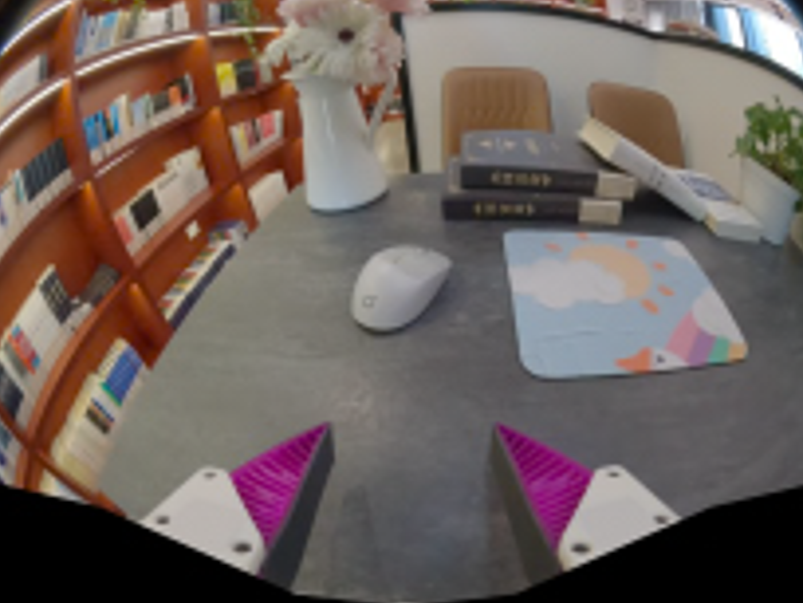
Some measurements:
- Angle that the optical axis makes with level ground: 41 degrees
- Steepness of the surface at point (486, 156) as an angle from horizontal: 3 degrees
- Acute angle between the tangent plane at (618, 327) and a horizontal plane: 0 degrees
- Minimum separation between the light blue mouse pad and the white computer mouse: 59 mm
